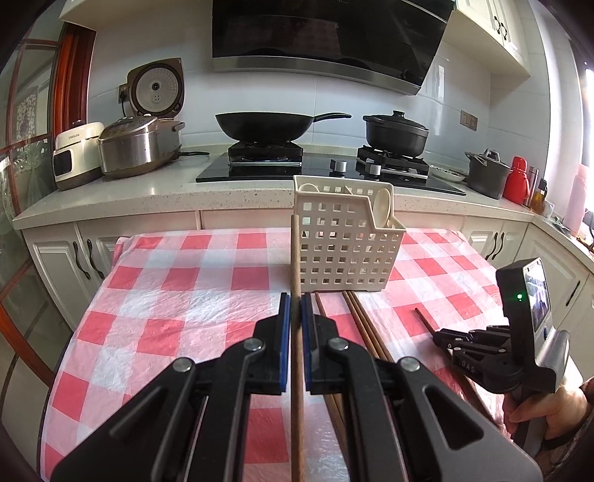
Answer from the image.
Query: Which lies at the greater depth: the lidded pot at (395, 134) or the utensil basket at (345, 241)?
Result: lidded pot
Query: Depth of the cream spoon at (382, 206) from the viewer? Give it in centimeters. Digits only.
Result: 33.3
Query: If I'm looking through this camera, how far away is the rice cooker at (137, 148)? Give it in centimeters. Digits only.
Result: 52.3
Query: Checking: how far is the black wok at (267, 125) from my camera right now? Give it in centimeters. Digits only.
Result: 56.0
Query: What's the z-distance of pixel (480, 271) from the camera? Give it in centimeters. Digits only.
Result: 38.6
Query: Tell me how far into the scene pixel (260, 121) sits, measured from the camera. Give it in centimeters. Digits only.
Result: 54.4
